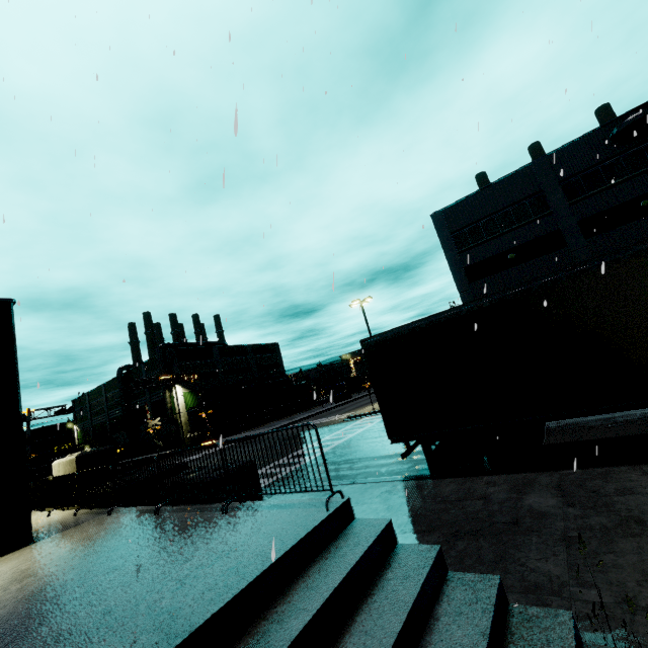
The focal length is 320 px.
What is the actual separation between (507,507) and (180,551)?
5195 mm

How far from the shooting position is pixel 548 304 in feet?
21.8

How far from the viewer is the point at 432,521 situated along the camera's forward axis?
5.81m

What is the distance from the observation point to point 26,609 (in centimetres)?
338

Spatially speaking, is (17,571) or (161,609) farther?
(17,571)

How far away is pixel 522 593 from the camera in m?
3.65

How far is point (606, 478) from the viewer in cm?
566

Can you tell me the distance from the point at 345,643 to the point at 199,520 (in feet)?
10.1

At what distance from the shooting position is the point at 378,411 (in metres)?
25.7

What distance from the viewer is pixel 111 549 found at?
4.59 metres

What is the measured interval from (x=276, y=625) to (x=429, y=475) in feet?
21.5

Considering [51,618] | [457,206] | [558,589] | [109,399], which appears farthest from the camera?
[109,399]

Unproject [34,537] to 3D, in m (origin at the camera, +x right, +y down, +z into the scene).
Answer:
(-6.08, 4.48, 6.82)

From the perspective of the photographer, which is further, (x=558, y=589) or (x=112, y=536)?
(x=112, y=536)

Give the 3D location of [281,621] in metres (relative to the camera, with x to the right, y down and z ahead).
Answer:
(-0.33, 2.32, 2.53)

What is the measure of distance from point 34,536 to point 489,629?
891 centimetres

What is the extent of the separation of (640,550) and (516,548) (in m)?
1.32

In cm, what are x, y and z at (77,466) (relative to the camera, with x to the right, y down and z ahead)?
(-683, 394, 898)

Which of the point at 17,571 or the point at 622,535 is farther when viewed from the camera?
the point at 17,571

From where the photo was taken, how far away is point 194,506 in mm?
5684

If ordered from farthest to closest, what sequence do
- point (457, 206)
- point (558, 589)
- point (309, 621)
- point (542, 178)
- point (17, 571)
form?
point (457, 206)
point (542, 178)
point (17, 571)
point (558, 589)
point (309, 621)

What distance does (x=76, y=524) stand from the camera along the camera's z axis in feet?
22.6

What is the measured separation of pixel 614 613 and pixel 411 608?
2.15 m
